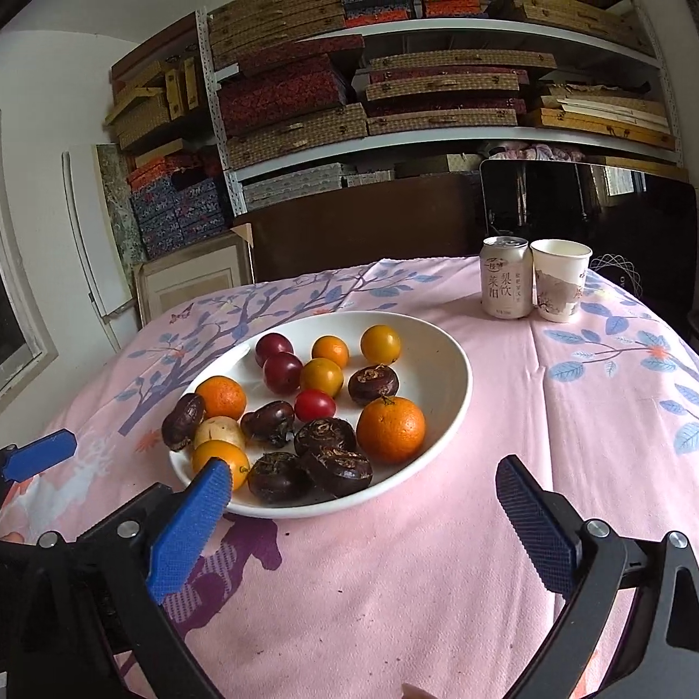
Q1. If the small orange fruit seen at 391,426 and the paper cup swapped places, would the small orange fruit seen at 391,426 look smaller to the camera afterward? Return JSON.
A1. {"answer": "yes"}

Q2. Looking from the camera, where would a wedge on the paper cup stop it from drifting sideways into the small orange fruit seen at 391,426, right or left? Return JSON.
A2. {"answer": "left"}

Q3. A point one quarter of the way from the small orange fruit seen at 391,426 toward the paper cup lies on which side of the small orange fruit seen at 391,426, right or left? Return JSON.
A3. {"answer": "right"}

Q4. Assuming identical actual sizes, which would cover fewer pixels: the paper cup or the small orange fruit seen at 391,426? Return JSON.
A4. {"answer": "the paper cup"}

